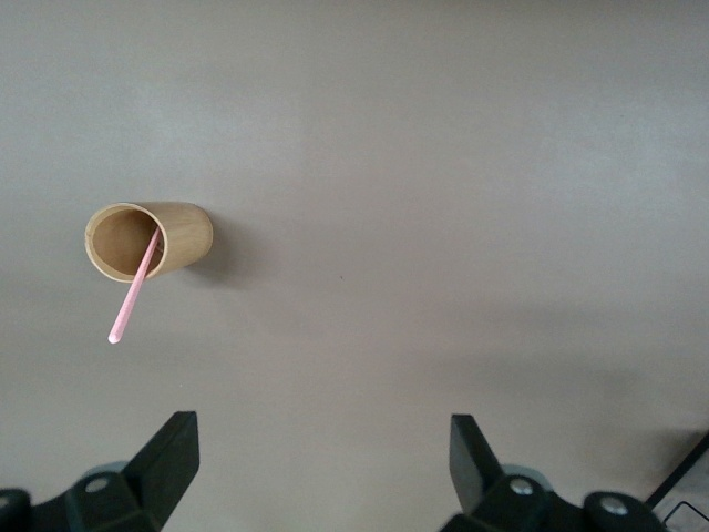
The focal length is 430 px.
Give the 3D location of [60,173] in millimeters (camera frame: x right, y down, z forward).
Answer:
(-374, -119, 535)

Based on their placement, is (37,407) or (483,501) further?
(37,407)

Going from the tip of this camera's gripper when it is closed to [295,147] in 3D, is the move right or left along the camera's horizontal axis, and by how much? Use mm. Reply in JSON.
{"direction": "left", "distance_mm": 65}

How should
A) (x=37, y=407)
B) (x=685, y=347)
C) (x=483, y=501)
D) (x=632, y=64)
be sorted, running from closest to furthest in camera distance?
(x=483, y=501) → (x=632, y=64) → (x=685, y=347) → (x=37, y=407)

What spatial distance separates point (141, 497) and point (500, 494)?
0.093 m

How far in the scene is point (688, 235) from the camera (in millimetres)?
522

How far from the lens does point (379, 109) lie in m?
0.511

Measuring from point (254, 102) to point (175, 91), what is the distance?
9.7cm

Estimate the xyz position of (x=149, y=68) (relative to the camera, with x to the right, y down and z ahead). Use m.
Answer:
(-0.251, -0.240, 0.512)

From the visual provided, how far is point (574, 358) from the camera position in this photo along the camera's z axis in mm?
552

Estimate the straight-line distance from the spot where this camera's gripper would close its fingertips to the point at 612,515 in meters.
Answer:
0.098

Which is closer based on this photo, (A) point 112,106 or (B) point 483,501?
(B) point 483,501

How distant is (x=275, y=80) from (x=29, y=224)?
14.47 inches

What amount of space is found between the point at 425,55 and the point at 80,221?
47.6 centimetres

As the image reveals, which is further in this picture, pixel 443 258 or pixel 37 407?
pixel 37 407

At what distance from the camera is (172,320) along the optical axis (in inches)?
22.10

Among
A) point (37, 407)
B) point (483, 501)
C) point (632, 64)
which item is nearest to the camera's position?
point (483, 501)

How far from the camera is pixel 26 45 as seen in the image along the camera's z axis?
0.512 m

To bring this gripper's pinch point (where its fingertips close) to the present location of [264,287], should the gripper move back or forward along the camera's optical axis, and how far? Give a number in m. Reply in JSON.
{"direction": "forward", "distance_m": 0.386}

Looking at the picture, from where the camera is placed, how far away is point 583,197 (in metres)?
0.519

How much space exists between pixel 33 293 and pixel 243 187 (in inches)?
12.48

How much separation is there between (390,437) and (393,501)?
0.097 meters

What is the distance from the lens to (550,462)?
1.889ft

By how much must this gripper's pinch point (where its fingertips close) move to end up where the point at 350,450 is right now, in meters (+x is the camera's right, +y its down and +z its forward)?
(0.002, 0.189, 0.418)

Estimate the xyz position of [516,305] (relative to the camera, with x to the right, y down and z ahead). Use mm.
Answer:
(203, 48, 543)

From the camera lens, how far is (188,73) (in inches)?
20.13

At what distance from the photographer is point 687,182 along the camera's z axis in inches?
20.18
